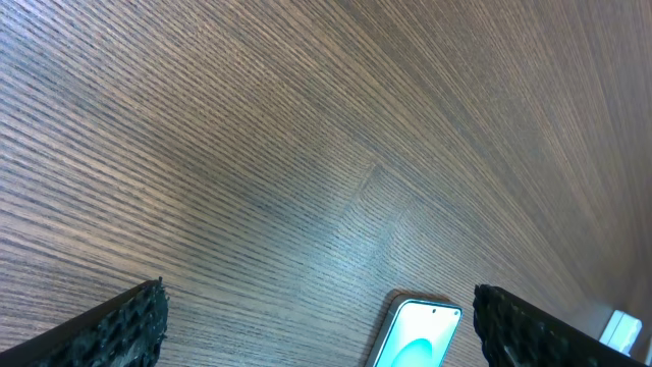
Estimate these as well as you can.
How big is the sideways gap from the hand to the phone at (422, 320), and which way? Reply in plain English.
=> To be in line with the phone at (422, 320), the fingertips should slide 2.5 inches to the right.
How far ahead, along the approach direction, is the phone at (422, 320) from the gripper fingers? Reply in plain English.
=> Looking down the gripper's axis, the fingertips are behind the phone at (422, 320) by 3.3 inches.
up or down in the picture so the gripper points at the phone at (422, 320)
Reply in plain English.
=> In image space, the end effector points at the phone at (422, 320) after moving down.
